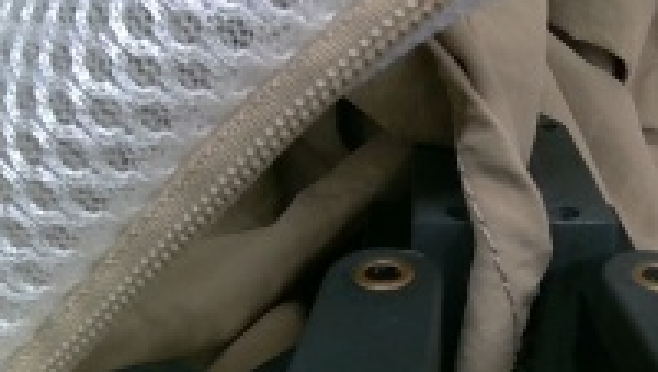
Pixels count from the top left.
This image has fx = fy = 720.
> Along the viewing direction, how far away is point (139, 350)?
8.6 centimetres
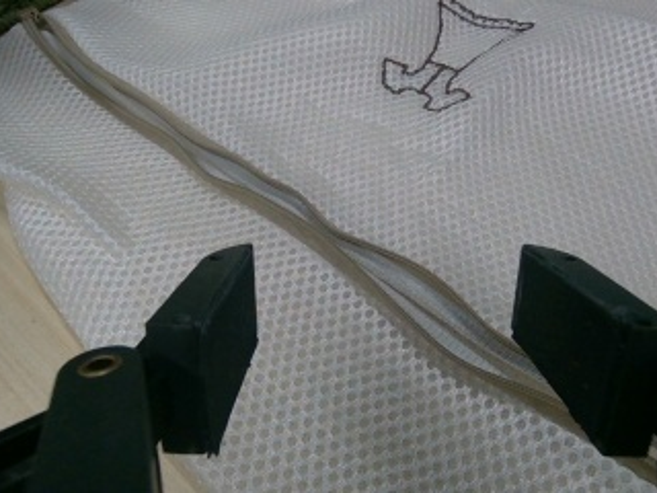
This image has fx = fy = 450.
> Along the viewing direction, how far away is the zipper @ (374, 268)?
15.2 centimetres
